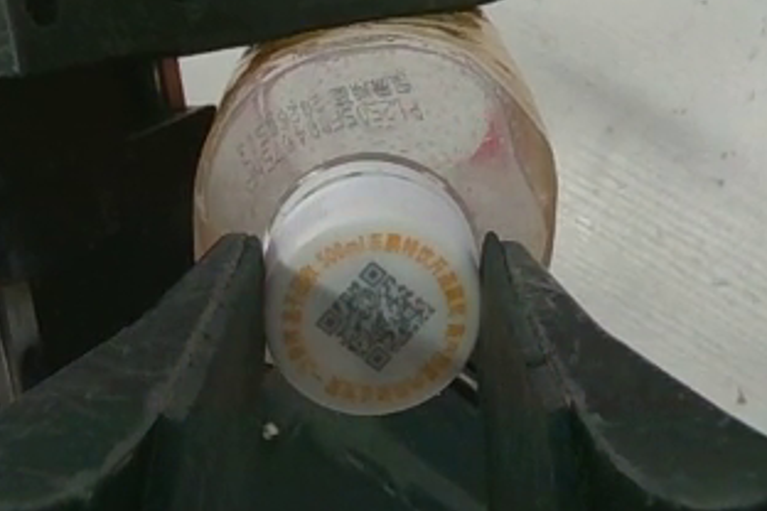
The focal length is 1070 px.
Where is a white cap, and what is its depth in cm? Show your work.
Pixel: (372, 241)
Edges: (373, 160), (373, 413)
Span in the image = 413 - 160 = 253 px
Physical span ≈ 3.3 cm
Distance = focal length · physical span / span in the image = 1070 · 3.3 / 253 = 14.0 cm
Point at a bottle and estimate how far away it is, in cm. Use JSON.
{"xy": [372, 308], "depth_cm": 13.5}
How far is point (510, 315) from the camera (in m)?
0.111
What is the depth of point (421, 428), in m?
0.507
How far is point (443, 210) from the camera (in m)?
0.137
